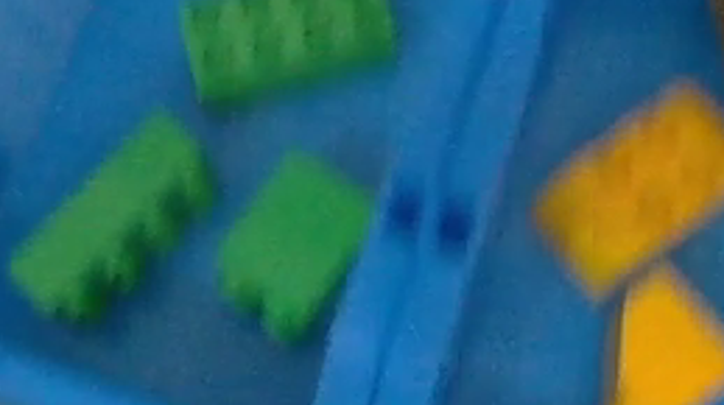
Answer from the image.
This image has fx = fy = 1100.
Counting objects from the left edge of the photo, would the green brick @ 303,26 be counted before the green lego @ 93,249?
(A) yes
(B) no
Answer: B
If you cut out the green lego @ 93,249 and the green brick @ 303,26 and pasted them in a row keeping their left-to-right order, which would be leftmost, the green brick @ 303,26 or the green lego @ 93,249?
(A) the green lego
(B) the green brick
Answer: A
